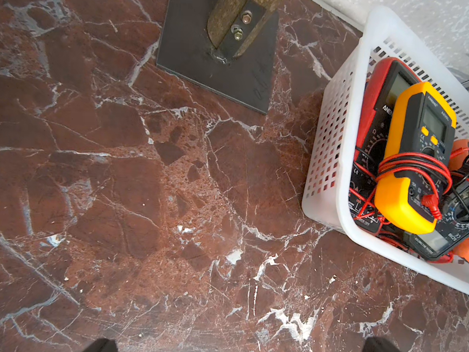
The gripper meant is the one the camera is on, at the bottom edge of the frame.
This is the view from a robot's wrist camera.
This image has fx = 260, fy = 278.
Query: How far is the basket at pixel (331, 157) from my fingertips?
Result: About 0.246 meters from the basket at pixel (331, 157).
